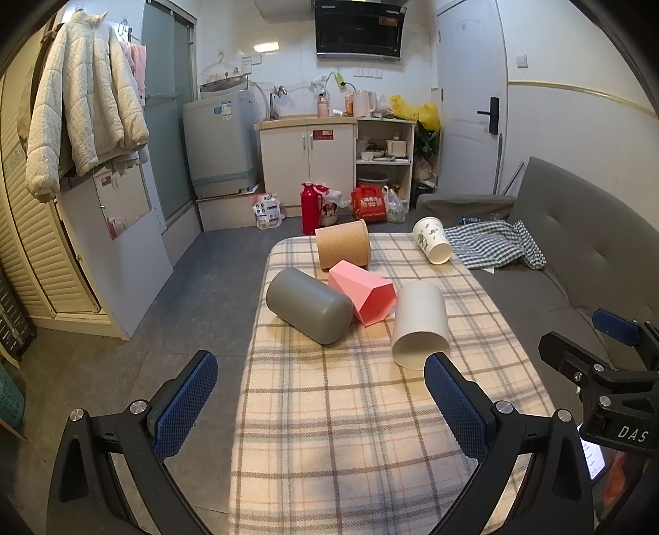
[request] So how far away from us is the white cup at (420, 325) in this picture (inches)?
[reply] 10.1
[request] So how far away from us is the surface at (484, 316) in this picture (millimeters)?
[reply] 348
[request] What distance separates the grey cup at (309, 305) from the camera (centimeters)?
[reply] 30.4
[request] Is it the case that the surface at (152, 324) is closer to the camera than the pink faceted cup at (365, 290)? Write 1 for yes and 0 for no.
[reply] 0
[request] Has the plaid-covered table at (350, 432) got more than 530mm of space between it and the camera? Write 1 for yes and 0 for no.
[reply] 0
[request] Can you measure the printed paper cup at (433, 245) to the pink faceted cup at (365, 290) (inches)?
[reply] 8.5
